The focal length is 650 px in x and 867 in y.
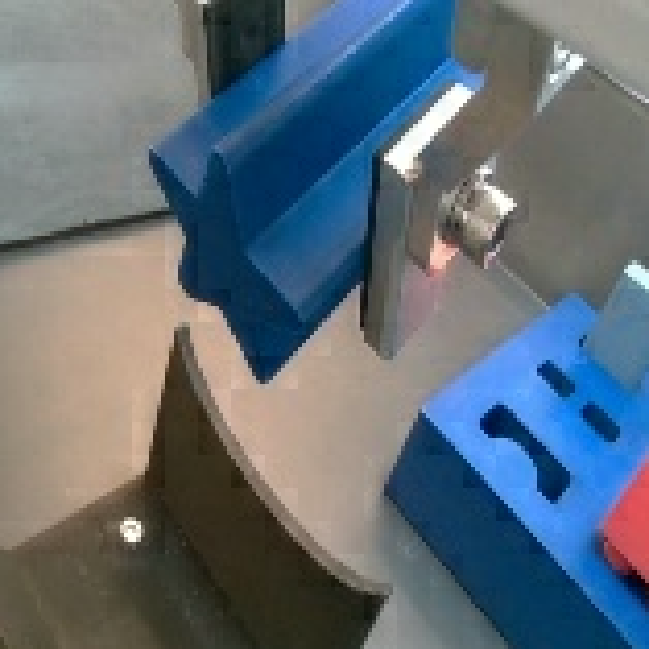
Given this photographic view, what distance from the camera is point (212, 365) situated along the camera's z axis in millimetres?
383

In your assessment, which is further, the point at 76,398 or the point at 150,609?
the point at 76,398

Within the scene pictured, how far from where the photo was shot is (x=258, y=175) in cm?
13.4

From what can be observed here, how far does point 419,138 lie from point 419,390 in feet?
1.112

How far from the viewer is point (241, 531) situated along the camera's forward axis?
266 mm

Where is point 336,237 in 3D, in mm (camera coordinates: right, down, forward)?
(2, -14, 139)

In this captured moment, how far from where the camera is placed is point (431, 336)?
49.8 centimetres

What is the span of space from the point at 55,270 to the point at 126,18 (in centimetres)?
15.4

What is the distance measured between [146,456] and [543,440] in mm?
220

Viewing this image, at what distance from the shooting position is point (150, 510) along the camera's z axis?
29.4cm

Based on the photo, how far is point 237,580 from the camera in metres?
0.274

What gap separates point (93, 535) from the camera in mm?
274

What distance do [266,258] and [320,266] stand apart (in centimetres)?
1.2

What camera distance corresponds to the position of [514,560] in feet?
1.069

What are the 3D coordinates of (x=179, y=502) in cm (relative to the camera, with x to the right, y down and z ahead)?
(-6.7, 6.1, 29.2)

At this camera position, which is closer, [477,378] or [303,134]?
[303,134]

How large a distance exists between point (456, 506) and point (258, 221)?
9.39 inches

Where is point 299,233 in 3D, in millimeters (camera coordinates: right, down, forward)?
(-6, -15, 140)

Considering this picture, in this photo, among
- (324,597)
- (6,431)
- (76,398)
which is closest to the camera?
(324,597)

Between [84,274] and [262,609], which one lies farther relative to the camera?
[84,274]

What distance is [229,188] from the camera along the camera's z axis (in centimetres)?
13.0

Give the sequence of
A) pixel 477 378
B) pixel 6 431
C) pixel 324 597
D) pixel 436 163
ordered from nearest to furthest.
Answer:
pixel 436 163
pixel 324 597
pixel 6 431
pixel 477 378

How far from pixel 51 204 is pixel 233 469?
213 millimetres
